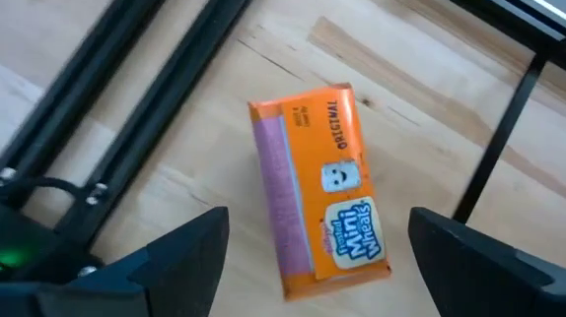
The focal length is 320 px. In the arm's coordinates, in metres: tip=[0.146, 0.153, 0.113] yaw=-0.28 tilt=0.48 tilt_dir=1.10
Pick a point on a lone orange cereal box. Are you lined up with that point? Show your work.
Lone orange cereal box: pixel (319, 193)
Spot straight below the gripper: (322, 222)
Offset right in the picture ≈ -0.001 m
Offset up in the picture ≈ 0.010 m
Picture right, in the arm's axes = (cos(yaw), sin(yaw)) = (cos(-0.28), sin(-0.28)) = (0.961, -0.276)
Picture up, in the arm's axes = (-sin(yaw), cos(yaw)) = (0.276, 0.961)
Move = offset right × picture right + offset up × picture up = -0.001 × (0.961, -0.276) + 0.010 × (0.276, 0.961) = (0.002, 0.010) m
New position = tip + move = (0.146, 0.153) + (0.002, 0.010) = (0.148, 0.163) m
Distance to move = √(0.002² + 0.010²) = 0.010 m
Lined up (within 0.02 m)? 0.010 < 0.02, so yes
